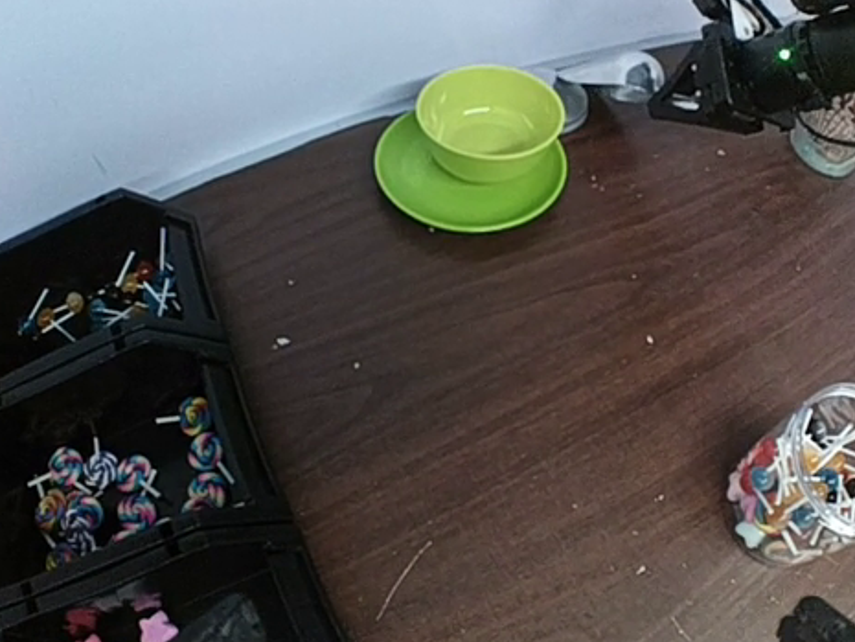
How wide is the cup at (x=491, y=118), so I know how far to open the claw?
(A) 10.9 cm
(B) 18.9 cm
(A)
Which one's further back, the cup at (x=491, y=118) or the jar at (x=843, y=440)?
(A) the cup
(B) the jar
(A)
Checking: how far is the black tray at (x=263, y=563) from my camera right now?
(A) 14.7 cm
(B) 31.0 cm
(B)
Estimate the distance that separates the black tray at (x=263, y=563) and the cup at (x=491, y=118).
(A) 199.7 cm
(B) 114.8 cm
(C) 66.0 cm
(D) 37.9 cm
(D)
